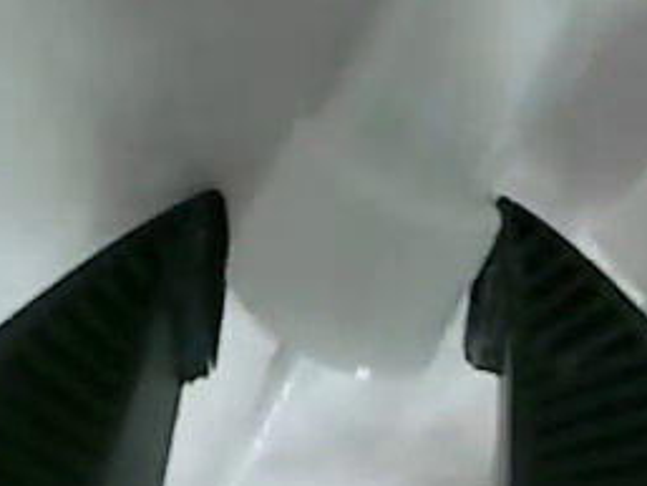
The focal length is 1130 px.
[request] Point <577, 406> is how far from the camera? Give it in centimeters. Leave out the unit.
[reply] 10
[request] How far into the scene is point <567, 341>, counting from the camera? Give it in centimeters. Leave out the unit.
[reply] 11
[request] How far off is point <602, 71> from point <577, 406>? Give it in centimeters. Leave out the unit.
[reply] 6
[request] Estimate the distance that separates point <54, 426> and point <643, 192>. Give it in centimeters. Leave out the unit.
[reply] 8
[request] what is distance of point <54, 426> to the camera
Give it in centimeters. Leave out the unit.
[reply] 10
